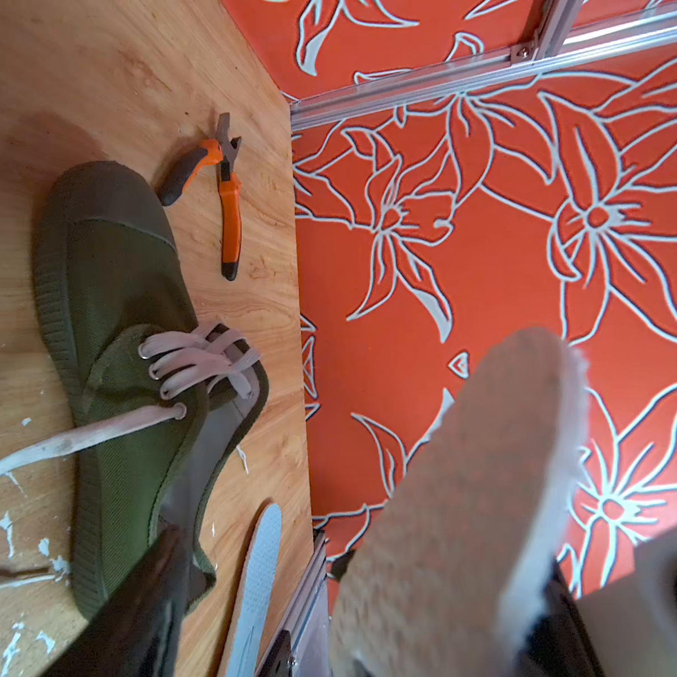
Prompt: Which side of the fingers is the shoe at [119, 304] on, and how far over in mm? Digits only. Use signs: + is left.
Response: +93

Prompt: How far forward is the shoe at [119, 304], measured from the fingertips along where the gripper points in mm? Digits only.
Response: 125

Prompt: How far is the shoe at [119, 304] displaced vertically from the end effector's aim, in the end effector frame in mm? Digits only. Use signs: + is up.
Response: +6

